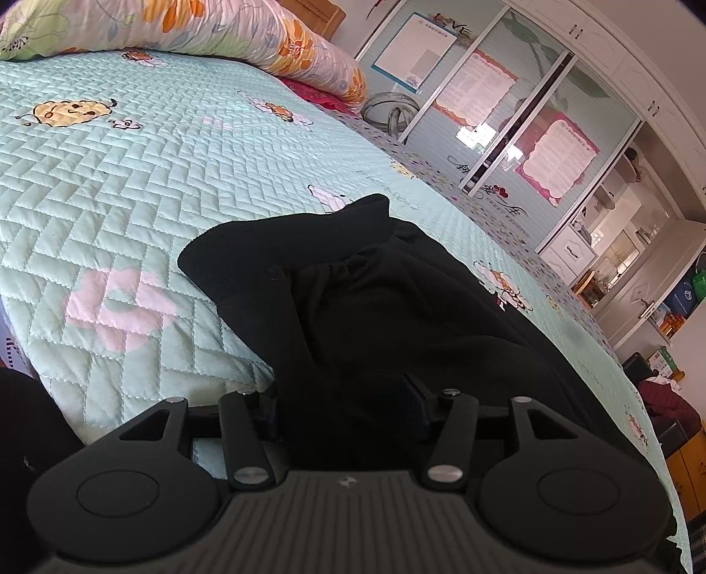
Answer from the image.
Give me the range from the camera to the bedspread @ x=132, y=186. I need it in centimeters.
around 18.1 cm

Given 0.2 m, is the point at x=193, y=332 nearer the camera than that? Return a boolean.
true

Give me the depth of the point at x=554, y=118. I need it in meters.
around 1.789 m

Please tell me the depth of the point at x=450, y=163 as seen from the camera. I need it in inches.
around 88.6 in

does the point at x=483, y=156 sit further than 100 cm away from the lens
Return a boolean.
true

